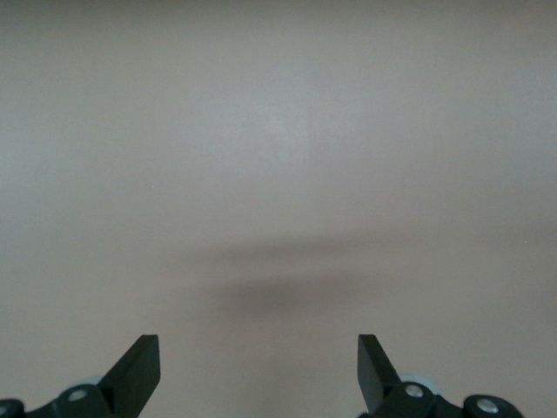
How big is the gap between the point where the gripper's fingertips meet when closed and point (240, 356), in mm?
482

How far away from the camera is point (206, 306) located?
58.7 cm

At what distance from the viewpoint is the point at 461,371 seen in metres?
0.599

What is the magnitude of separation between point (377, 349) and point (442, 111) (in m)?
0.515

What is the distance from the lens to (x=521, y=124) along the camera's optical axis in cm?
54.8

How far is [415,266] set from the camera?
0.582 metres

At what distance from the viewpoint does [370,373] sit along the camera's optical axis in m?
0.125

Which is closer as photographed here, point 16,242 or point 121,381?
point 121,381

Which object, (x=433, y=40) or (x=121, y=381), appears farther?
(x=433, y=40)

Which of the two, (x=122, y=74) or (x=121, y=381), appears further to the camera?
(x=122, y=74)

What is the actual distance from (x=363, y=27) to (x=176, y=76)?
0.300 meters

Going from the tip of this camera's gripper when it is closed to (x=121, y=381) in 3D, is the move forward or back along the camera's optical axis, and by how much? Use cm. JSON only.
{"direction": "back", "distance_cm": 5.0}

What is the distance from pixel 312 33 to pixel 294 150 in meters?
0.180

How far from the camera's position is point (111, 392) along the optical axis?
0.357 feet

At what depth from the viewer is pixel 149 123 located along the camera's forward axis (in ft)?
1.747

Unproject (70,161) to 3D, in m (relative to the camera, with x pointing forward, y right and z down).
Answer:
(0.546, -0.344, -0.083)

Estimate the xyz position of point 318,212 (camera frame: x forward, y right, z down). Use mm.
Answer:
(569, 63, 0)

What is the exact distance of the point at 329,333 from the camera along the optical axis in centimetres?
59.6

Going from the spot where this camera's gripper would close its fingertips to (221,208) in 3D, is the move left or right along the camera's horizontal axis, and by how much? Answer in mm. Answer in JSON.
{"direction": "left", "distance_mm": 89}

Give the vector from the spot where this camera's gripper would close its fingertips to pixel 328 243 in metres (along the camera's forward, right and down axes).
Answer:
(0.412, 0.091, -0.010)

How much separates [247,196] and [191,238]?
0.394 feet

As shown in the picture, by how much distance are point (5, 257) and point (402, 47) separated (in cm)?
74.1

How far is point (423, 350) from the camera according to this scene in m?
0.598

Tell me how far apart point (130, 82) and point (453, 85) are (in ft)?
1.671

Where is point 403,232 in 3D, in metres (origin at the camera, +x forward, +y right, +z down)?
(0.575, 0.209, 0.033)
